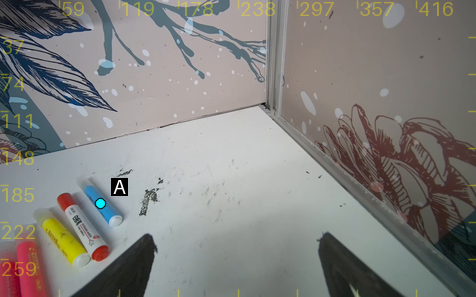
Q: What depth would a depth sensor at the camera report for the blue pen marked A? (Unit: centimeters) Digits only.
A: 24.1
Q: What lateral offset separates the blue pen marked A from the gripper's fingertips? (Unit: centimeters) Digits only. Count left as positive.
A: 19.5
